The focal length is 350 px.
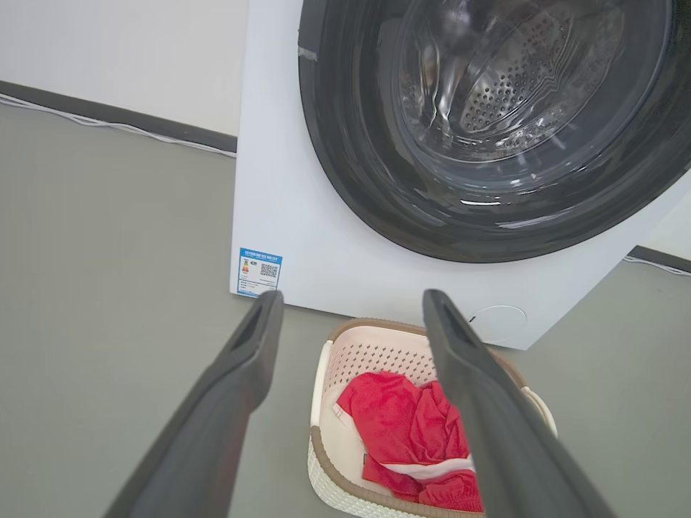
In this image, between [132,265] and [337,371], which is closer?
[337,371]

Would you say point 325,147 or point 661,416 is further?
point 661,416

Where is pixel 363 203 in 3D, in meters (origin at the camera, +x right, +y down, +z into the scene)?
(0.024, -0.075, 0.485)

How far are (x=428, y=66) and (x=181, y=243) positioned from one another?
604 millimetres

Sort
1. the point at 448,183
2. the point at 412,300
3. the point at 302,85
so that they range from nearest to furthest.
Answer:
the point at 302,85, the point at 448,183, the point at 412,300

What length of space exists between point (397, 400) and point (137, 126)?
113.6cm

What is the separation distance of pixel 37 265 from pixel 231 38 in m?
0.74

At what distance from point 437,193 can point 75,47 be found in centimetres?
115.5

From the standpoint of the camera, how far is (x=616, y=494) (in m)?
0.55

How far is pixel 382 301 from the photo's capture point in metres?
0.65

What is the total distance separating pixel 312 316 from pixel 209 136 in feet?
2.52

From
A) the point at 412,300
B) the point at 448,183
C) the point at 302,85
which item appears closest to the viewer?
the point at 302,85

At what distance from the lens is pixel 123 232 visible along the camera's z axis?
0.76 m

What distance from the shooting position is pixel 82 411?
0.48 meters

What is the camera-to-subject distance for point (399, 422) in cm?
52.0

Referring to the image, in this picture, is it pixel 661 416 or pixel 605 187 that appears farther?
pixel 661 416

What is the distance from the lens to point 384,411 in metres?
0.53

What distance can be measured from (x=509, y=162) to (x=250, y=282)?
46.5 centimetres

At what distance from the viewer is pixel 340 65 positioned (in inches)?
15.12

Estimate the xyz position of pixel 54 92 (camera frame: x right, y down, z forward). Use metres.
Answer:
(-0.887, -0.509, 1.102)

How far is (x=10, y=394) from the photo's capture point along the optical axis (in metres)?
0.48

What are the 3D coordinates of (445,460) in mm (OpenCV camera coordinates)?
(133, 270, 453)

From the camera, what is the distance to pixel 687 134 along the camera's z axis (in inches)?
15.75
